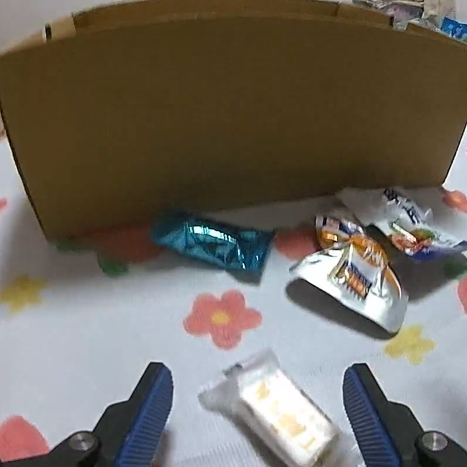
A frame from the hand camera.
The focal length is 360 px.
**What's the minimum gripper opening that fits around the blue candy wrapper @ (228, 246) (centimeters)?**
Around 2.4cm

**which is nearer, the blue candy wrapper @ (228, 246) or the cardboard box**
The cardboard box

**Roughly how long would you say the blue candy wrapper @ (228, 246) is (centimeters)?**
Around 6.5cm

